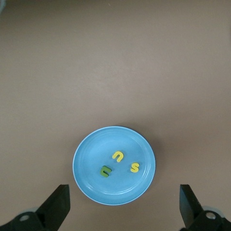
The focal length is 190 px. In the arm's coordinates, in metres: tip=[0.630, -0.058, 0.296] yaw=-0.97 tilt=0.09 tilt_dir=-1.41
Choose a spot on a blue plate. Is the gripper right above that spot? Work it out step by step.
Blue plate: at (92, 185)
Spot straight below the gripper: (123, 129)
Offset right in the picture ≈ -0.081 m
Offset up in the picture ≈ -0.141 m
Picture right, in the arm's axes = (cos(yaw), sin(yaw)) = (cos(-0.97), sin(-0.97)) = (0.565, -0.825)
Picture up, in the arm's axes = (-sin(yaw), cos(yaw)) = (0.825, 0.565)
Move = offset right × picture right + offset up × picture up = -0.081 × (0.565, -0.825) + (-0.141) × (0.825, 0.565) = (-0.162, -0.013) m
Target = tip + move = (0.630, -0.058) + (-0.162, -0.013) = (0.468, -0.071) m
Length of the move = √((-0.162)² + (-0.013)²) = 0.163 m
Lined up (within 0.02 m)? 0.163 ≥ 0.02, so no
